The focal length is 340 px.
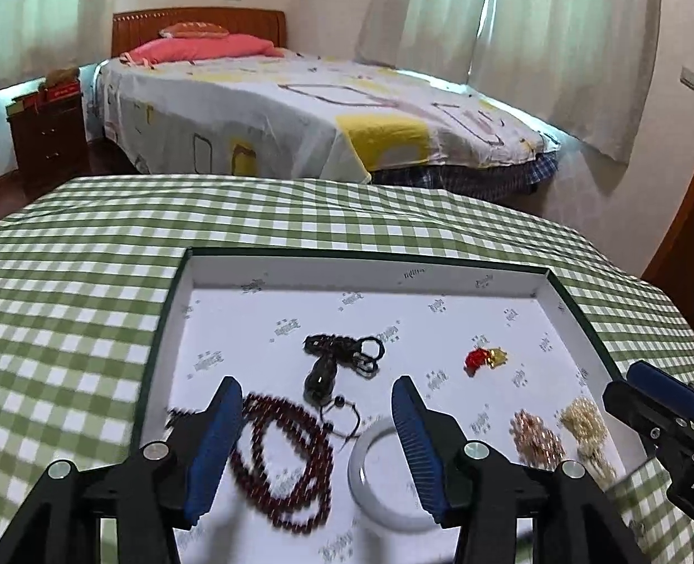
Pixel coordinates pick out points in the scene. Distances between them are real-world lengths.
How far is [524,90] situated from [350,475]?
1756mm

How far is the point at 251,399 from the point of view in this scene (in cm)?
17.8

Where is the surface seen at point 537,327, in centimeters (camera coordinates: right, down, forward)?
(18.0, 4.1, 28.6)

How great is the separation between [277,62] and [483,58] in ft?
3.39

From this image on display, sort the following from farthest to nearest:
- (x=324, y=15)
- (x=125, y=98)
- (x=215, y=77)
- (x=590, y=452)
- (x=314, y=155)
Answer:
(x=324, y=15) → (x=125, y=98) → (x=215, y=77) → (x=314, y=155) → (x=590, y=452)

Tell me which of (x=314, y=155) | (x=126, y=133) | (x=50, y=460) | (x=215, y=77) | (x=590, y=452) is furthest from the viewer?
(x=126, y=133)

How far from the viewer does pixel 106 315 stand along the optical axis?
0.690 feet

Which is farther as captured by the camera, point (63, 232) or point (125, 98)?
point (125, 98)

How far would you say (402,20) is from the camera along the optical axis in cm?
153.9

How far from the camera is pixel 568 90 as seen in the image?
1.15 metres

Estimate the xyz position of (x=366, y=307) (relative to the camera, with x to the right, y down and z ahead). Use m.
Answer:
(0.015, 0.019, 0.265)

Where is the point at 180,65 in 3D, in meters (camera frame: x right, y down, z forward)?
(-0.716, -0.989, 1.183)

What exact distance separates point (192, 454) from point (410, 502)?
0.13 m

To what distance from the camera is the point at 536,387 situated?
0.757ft

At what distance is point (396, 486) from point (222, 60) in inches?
74.83

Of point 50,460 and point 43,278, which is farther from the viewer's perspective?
point 43,278

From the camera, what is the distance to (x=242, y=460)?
15.5cm

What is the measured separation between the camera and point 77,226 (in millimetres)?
285

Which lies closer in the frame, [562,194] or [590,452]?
[590,452]

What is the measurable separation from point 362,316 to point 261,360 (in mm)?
85

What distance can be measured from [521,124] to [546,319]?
1366mm

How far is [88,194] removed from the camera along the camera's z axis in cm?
37.2

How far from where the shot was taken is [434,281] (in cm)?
28.7
